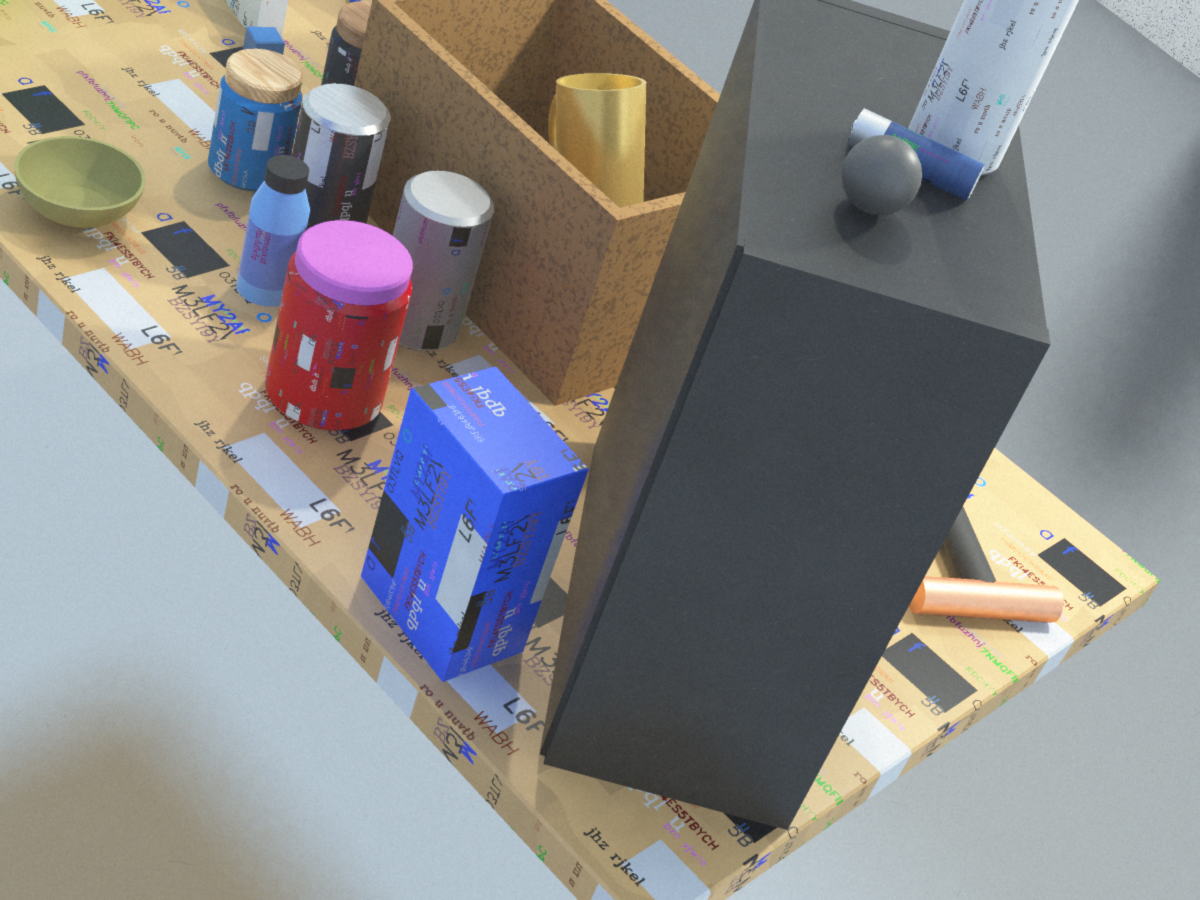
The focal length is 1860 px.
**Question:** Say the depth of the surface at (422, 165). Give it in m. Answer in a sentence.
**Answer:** It's about 1.43 m away.

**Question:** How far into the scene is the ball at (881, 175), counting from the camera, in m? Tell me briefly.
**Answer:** About 0.91 m from the camera.

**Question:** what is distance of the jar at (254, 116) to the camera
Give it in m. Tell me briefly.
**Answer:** Around 1.43 m.

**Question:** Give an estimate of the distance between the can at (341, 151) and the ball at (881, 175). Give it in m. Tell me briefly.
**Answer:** roughly 0.57 m

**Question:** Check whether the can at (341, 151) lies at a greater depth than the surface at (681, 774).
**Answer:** Yes

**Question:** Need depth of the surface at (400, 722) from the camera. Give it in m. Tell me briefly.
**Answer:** Close to 1.96 m.

